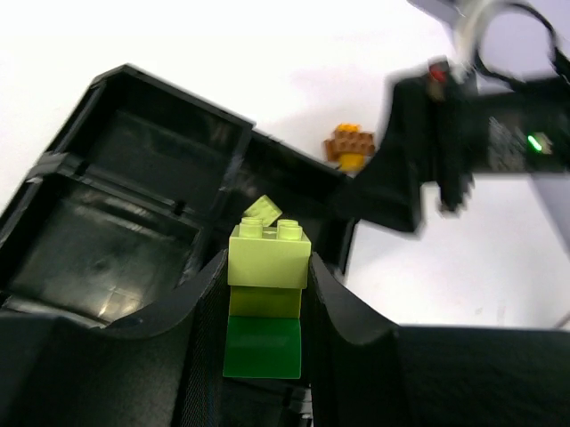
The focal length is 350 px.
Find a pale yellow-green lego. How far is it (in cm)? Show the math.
Pixel: (268, 257)
Endpoints: (229, 251), (309, 255)
Size in pixels = √((309 − 229)² + (255 − 251)²) = 80 px
Actual size ≈ 3.1 cm
Distance from the camera = focal length × actual size ÷ size in pixels = 350 × 3.1 ÷ 80 = 13.6 cm
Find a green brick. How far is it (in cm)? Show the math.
Pixel: (262, 346)
Endpoints: (262, 377), (263, 318)
Size in pixels = √((263 − 262)² + (377 − 318)²) = 59 px
Actual size ≈ 2.3 cm
Distance from the camera = focal length × actual size ÷ size in pixels = 350 × 2.3 ÷ 59 = 13.6 cm
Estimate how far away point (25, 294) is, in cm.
32.3
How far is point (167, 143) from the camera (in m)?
0.415
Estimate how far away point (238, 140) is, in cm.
38.6
